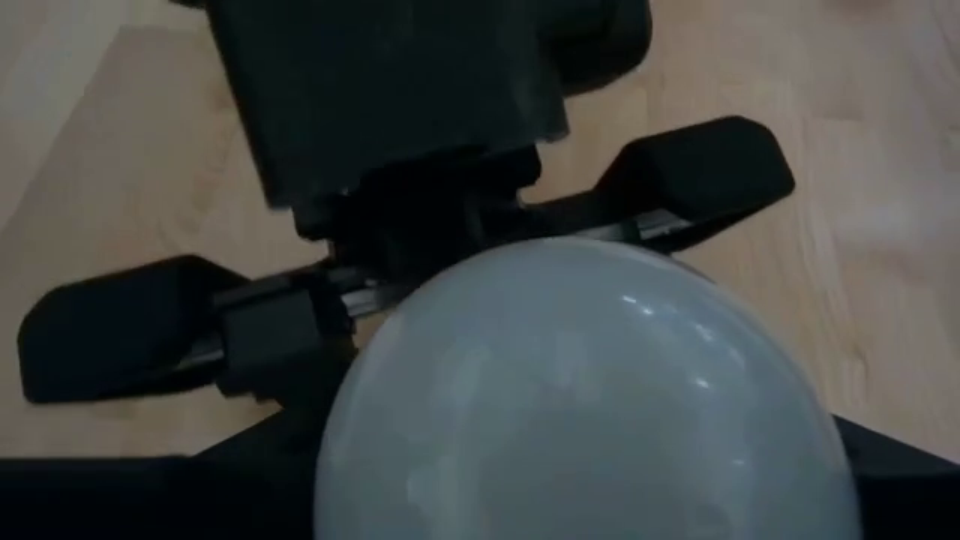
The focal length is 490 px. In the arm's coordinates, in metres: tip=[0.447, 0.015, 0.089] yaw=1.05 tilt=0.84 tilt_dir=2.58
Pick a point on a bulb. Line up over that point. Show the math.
Bulb: pixel (575, 404)
Spot straight below the gripper: (530, 355)
Offset right in the picture: about -0.002 m
Offset up in the picture: about -0.021 m
Picture right, in the arm's axes = (cos(yaw), sin(yaw)) = (cos(1.05), sin(1.05)) = (0.498, 0.867)
Picture up, in the arm's axes = (-sin(yaw), cos(yaw)) = (-0.867, 0.498)
Move = offset right * picture right + offset up * picture up = -0.002 * (0.498, 0.867) + (-0.021) * (-0.867, 0.498) = (0.017, -0.012) m
Target = tip + move = (0.447, 0.015) + (0.017, -0.012) = (0.464, 0.003) m
Length of the move = sqrt(0.017^2 + (-0.012)^2) = 0.021 m
Already lined up (within 0.02 m)? 0.021 >= 0.02, so no
